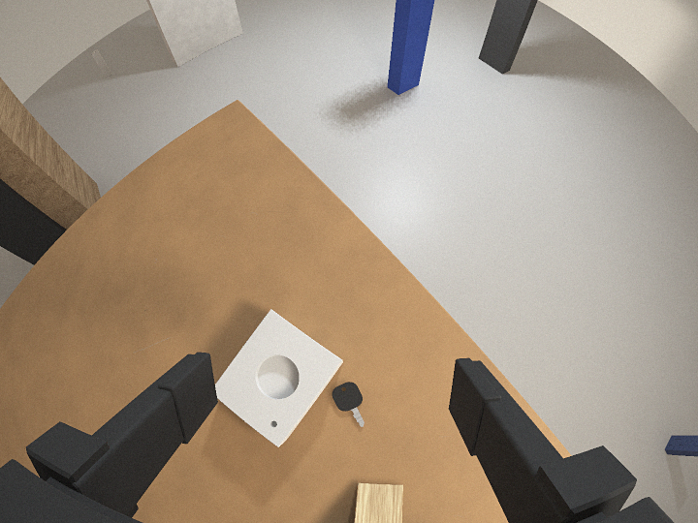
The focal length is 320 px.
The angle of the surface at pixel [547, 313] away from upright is 90 deg.
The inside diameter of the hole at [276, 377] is 3.8cm.
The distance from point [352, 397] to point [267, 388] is 7.6cm.
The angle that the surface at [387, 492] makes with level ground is 27 deg.
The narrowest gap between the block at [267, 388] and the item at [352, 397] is 0.7cm.
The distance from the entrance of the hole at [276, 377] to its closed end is 0.7cm.
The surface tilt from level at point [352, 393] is 0 deg.
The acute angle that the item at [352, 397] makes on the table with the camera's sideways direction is 65 deg.
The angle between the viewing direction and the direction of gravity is 21 deg.
